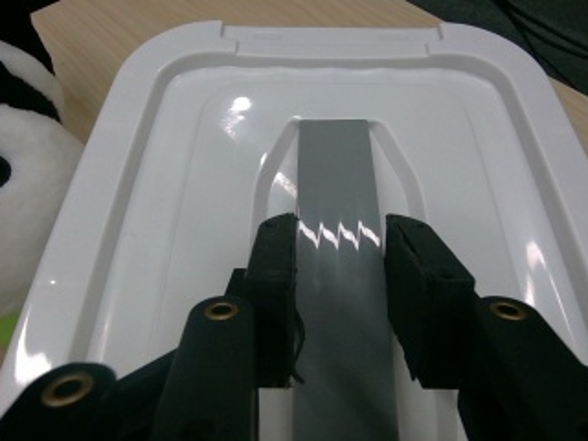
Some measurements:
* **nearest pick (the surface at (350, 157), the surface at (46, 107)):** The surface at (350, 157)
* **camera depth of the raised grey handle strip at (335, 173):** 13.0 cm
* **camera range to the surface at (263, 153):** 15.9 cm
* **distance camera to the surface at (180, 276):** 12.4 cm
* **the surface at (355, 265) → the surface at (46, 107) length:** 23.6 cm
* **farther object (the surface at (241, 333) | the surface at (166, 63)):** The surface at (166, 63)
* **est. distance the surface at (180, 276) to the raised grey handle strip at (335, 173):** 5.9 cm
* **estimated depth of the surface at (355, 265):** 10.5 cm
